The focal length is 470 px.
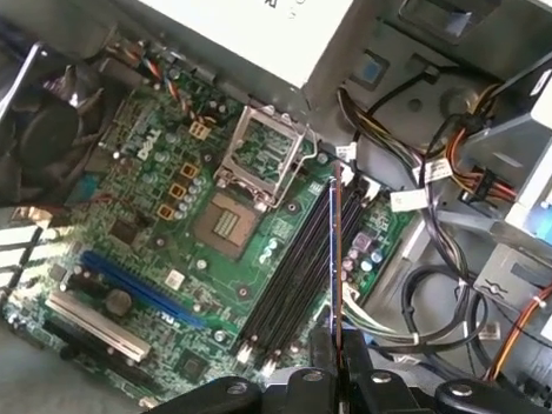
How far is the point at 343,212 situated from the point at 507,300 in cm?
12.5

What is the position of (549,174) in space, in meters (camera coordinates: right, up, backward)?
(0.115, 0.014, -0.188)

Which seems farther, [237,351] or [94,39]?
[237,351]

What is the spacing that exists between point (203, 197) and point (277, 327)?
0.114 metres

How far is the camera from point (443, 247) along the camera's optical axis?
0.995 feet

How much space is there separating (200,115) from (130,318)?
0.549 ft

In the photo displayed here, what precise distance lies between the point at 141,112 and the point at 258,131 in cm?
9.3

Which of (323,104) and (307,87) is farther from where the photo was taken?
(323,104)

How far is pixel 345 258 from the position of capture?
337mm

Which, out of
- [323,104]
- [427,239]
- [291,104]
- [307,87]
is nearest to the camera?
[307,87]

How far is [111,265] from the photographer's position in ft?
1.208

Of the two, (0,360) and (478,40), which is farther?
(0,360)

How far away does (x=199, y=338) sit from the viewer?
1.196 feet

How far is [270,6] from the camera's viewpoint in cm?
20.9

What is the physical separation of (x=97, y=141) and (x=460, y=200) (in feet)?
0.858

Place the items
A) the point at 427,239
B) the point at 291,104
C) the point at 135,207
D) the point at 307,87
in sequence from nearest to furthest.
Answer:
the point at 307,87, the point at 291,104, the point at 427,239, the point at 135,207

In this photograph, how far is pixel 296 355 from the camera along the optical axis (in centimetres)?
35.4

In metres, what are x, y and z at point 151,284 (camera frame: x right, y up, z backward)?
(-0.097, -0.060, -0.369)

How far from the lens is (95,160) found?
36.9 cm

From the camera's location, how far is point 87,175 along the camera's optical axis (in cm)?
36.7

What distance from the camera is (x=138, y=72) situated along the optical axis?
342 millimetres

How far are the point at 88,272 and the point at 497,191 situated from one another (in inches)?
12.28

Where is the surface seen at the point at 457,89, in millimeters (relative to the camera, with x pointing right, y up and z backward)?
(138, 89, -344)
